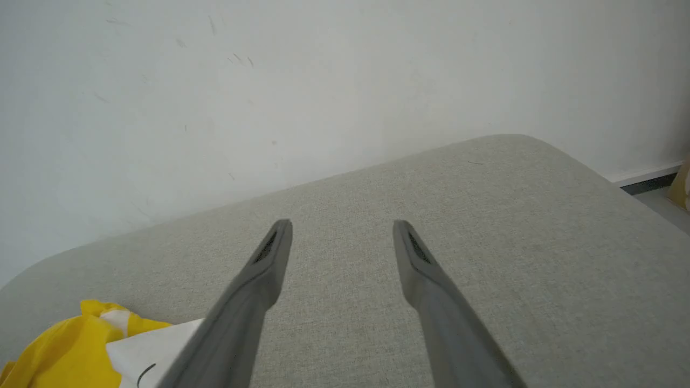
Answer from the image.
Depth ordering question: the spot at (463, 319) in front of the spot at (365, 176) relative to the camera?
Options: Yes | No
Yes
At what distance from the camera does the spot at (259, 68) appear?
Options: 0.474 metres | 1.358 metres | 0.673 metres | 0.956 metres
0.474 metres
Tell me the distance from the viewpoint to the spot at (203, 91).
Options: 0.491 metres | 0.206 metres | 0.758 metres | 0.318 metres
0.491 metres
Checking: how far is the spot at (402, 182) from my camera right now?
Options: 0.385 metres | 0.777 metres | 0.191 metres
0.385 metres
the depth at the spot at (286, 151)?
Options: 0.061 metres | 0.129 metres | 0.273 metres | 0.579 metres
0.579 metres
